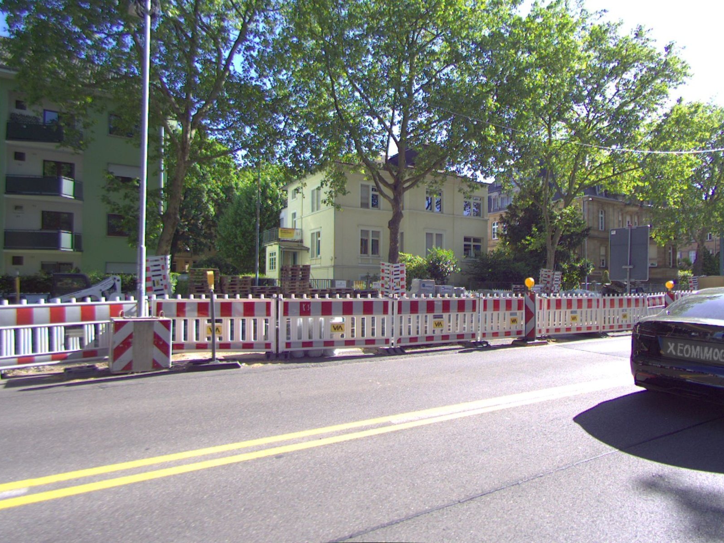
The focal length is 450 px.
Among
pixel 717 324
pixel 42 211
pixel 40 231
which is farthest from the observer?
pixel 42 211

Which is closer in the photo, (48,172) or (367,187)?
(48,172)

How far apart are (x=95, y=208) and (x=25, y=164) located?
13.6 feet

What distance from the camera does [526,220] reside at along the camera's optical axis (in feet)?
123

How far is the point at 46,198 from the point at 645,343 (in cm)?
2999

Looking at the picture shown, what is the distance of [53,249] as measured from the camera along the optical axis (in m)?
25.0

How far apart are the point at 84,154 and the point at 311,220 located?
1608 cm

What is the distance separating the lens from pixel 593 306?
1169cm

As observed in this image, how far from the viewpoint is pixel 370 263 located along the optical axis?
34.8m

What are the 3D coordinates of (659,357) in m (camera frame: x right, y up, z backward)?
(3.15, -0.87, -4.60)

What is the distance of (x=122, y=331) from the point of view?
6737 millimetres

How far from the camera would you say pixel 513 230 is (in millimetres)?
37055

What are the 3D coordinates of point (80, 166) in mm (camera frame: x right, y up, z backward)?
(-15826, 5703, -25671)

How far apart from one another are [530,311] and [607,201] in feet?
158

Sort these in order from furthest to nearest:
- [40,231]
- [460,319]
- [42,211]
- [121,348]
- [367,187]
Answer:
[367,187] → [42,211] → [40,231] → [460,319] → [121,348]

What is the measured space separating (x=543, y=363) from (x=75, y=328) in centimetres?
1379

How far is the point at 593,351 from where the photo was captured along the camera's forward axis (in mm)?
8693

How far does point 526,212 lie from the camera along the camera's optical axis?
125ft

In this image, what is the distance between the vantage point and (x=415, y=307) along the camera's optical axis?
889cm

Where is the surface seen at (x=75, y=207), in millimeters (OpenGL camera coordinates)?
(-16581, 3595, -26424)

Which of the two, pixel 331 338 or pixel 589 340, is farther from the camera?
pixel 589 340

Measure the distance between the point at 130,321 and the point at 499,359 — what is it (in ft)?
19.8
